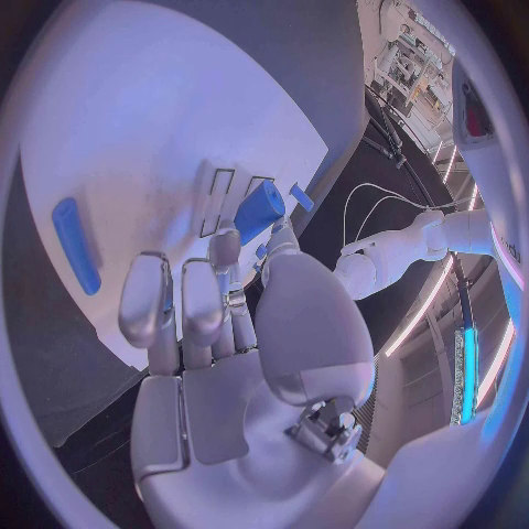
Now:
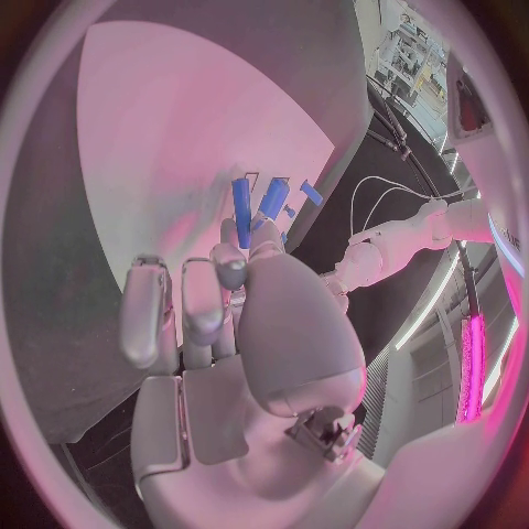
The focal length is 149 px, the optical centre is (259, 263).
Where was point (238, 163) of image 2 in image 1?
[210, 158]
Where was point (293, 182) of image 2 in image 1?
[281, 185]
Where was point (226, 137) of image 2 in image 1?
[192, 124]
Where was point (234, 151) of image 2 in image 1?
[203, 143]
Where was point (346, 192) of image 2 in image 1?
[339, 199]
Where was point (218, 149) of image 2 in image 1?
[182, 139]
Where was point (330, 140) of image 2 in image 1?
[324, 142]
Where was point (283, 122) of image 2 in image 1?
[269, 112]
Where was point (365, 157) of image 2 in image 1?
[359, 163]
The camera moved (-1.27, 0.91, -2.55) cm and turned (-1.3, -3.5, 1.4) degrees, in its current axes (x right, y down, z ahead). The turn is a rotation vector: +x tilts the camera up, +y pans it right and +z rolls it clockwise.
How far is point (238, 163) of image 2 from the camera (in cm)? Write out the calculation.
In image 1: (210, 158)
Lens distortion: too large to triangulate
Depth ≈ 12.2 cm
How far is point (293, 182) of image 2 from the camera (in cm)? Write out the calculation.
In image 1: (281, 185)
Lens distortion: too large to triangulate
Depth ≈ 23.2 cm
